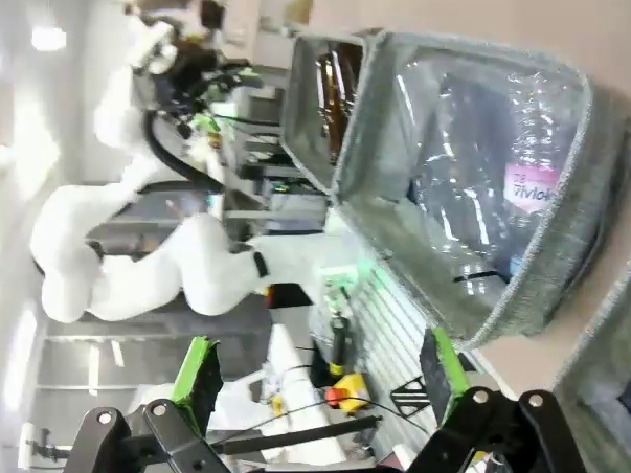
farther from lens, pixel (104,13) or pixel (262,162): Pixel (104,13).
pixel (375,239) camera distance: 0.397 meters.
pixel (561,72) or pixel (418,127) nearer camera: Pixel (561,72).
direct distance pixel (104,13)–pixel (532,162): 4.958 meters.
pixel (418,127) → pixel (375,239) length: 0.156 meters.
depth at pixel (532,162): 0.264 meters.
